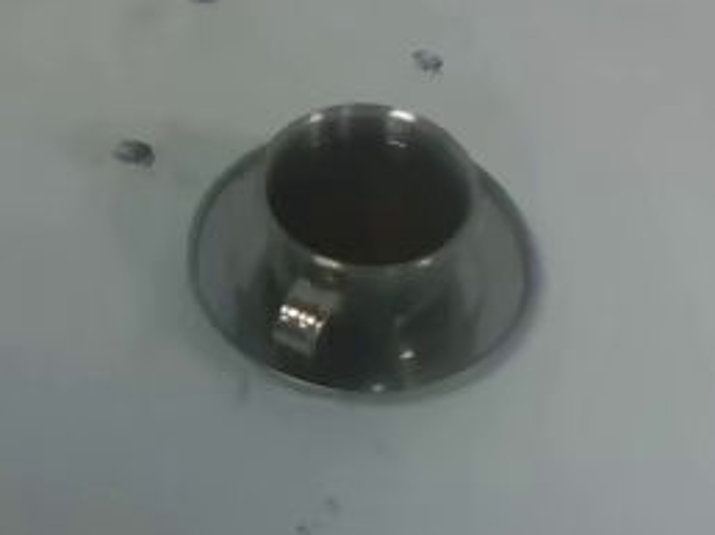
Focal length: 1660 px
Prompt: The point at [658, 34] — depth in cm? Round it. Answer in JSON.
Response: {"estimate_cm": 54}

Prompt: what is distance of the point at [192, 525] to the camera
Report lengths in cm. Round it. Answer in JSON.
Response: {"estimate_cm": 41}

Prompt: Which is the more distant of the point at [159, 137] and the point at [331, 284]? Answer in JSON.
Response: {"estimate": "point at [159, 137]"}

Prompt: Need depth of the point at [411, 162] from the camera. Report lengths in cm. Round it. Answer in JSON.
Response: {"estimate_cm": 45}

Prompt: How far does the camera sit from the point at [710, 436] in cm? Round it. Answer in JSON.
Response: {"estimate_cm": 44}

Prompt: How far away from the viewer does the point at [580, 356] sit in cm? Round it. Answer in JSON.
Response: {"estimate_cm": 46}

